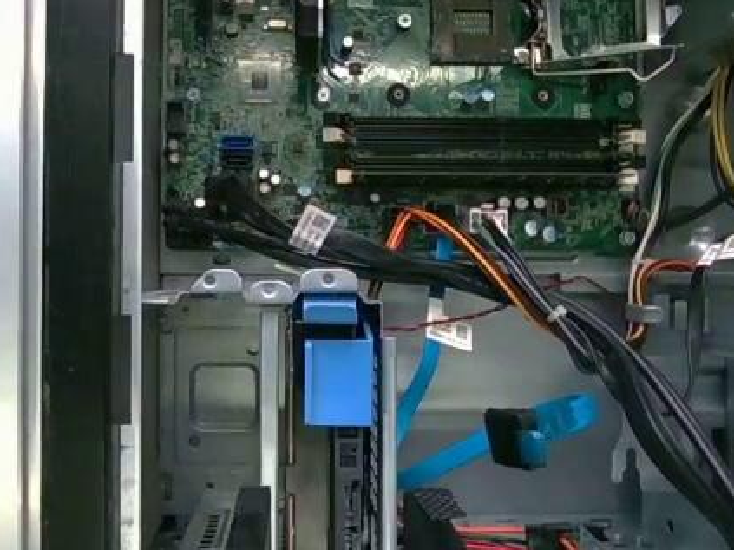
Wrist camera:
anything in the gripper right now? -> No, it doesn't appear to be holding anything.
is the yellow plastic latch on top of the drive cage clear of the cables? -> The plastic latch on the drive cage is blue, not yellow, and the black cables pass just above it in the image without covering it.
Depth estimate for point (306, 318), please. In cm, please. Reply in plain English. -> Point (306, 318) sits about 20.7 cm away.
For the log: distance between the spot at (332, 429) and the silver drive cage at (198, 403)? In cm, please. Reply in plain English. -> Approximately 16.3 cm.
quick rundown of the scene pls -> It's the inside of an opened desktop computer case seen from above. A green motherboard with long black memory slots runs across the top, and a metal drive bay sits at the lower left. Bundles of black, orange and other coloured cables run across the middle and down the right side.
